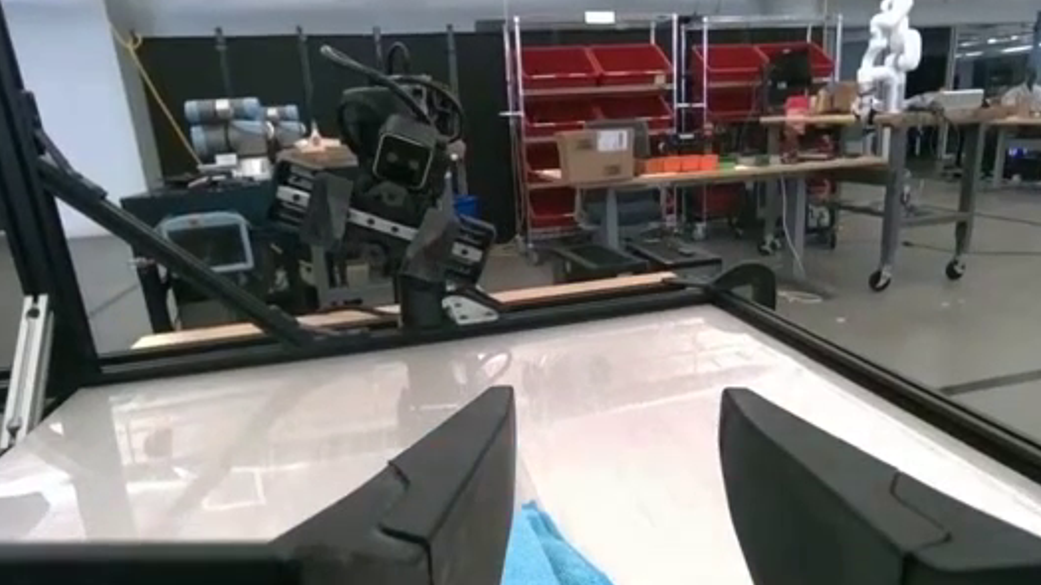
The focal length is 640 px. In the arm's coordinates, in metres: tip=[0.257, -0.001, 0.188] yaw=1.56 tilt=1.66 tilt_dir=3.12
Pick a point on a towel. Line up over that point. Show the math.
Towel: pixel (552, 580)
Where the gripper would land: below the image
Error right in the image: about -0.027 m
Error up in the image: about 0.164 m
Image right, in the arm's axes = (cos(yaw), sin(yaw)) = (cos(1.56), sin(1.56)) = (0.011, 1.000)
Image up, in the arm's axes = (-sin(yaw), cos(yaw)) = (-1.000, 0.011)
Move = error right * image right + error up * image up = -0.027 * (0.011, 1.000) + 0.164 * (-1.000, 0.011) = (-0.164, -0.025) m
Target = tip + move = (0.257, -0.001) + (-0.164, -0.025) = (0.093, -0.026) m
Distance to move = sqrt((-0.164)^2 + (-0.025)^2) = 0.166 m
Lined up before moving (within 0.02 m)? 0.166 >= 0.02, so no
